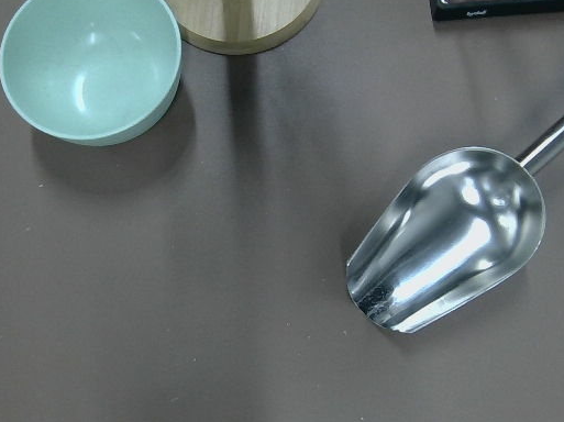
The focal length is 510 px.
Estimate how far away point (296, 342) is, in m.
0.383
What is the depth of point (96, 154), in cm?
41.5
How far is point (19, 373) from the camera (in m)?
0.385
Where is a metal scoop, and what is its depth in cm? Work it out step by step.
Pixel: (464, 225)
Edges: (463, 148), (530, 256)
Size in pixels = sqrt((530 - 463)^2 + (256 - 148)^2) = 127 px
Actual size: about 8.9 cm
Depth = focal length * actual size / size in pixels = 510 * 8.9 / 127 = 35.7 cm
